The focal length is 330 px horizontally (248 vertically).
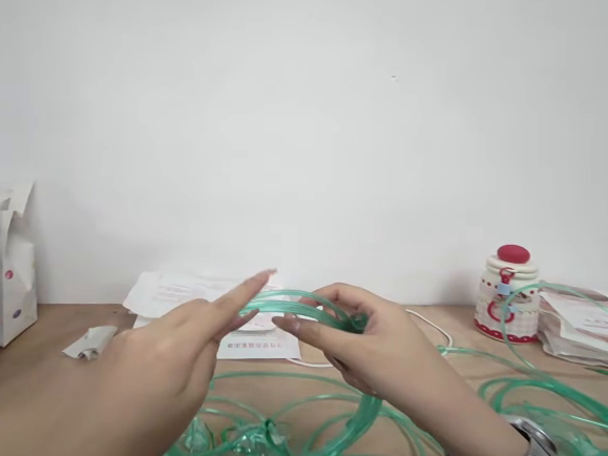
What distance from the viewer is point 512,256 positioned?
57.0 centimetres

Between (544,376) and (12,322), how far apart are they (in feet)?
2.42

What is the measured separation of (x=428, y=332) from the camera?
2.020ft

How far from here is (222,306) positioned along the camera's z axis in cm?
20.6

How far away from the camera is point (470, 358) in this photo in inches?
22.29

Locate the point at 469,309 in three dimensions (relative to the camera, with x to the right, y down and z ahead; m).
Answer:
(0.292, 0.183, 0.716)

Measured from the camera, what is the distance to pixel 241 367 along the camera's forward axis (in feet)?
1.62

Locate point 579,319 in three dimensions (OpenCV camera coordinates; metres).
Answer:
(0.373, 0.155, 0.570)

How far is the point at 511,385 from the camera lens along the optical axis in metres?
0.51

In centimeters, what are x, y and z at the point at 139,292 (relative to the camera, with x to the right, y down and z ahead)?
(-25.9, 12.8, 51.7)

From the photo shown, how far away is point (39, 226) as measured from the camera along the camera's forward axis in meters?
0.55

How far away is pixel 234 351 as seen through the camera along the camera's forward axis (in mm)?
510

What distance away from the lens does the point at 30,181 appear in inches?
19.83
